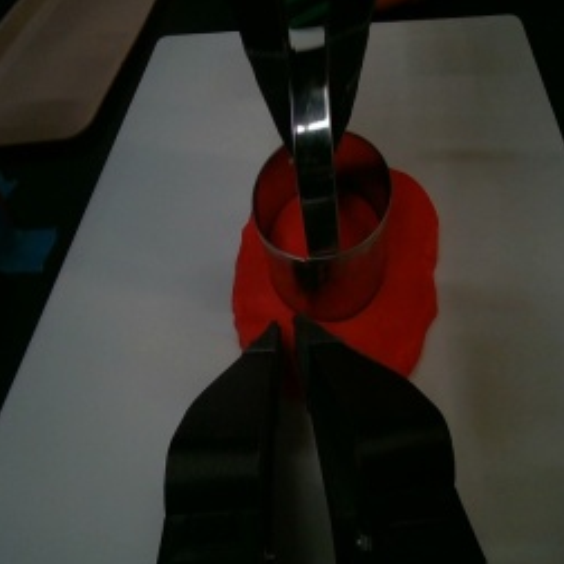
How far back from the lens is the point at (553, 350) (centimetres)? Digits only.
15.3
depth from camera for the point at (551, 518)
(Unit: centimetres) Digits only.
12.8
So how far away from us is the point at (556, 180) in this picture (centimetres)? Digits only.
19.0
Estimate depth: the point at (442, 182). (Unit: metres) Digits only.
0.198
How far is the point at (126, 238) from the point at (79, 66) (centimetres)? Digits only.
16.1
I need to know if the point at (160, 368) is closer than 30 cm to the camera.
yes
